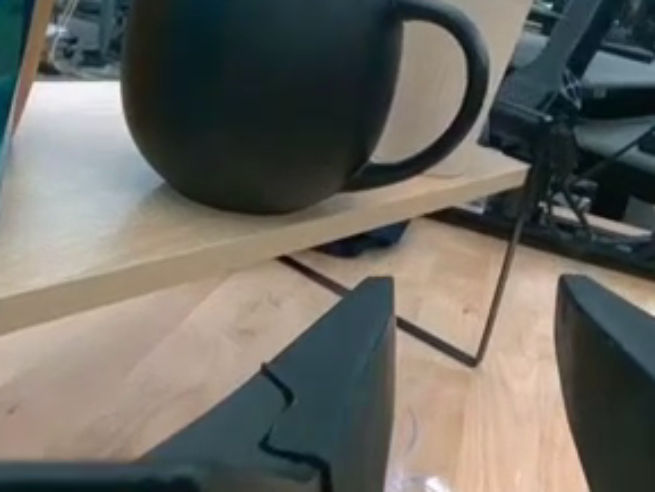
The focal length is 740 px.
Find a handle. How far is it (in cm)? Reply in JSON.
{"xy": [413, 7], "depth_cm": 26.3}
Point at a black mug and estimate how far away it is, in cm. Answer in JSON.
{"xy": [277, 5], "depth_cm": 23.6}
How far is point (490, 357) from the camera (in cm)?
53.3
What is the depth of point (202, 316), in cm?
49.5
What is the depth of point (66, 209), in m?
0.249
